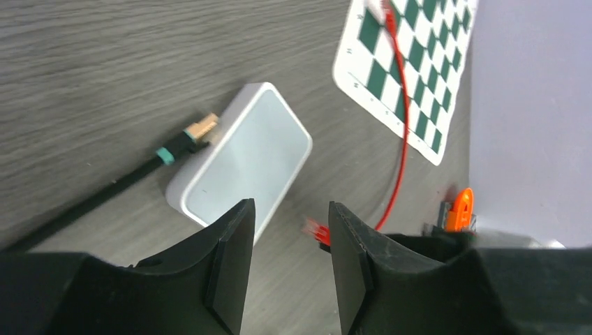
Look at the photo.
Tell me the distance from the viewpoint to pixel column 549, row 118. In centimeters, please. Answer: It's 57.3 cm away.
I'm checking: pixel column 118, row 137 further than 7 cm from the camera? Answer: yes
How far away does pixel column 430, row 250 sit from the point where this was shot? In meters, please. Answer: Roughly 0.206 m from the viewpoint.
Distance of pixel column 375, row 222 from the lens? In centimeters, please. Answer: I'd estimate 39.4 cm.
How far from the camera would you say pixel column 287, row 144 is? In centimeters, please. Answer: Somewhere near 23.0 cm.
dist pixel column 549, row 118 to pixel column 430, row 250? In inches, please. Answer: My estimate is 22.0 in.
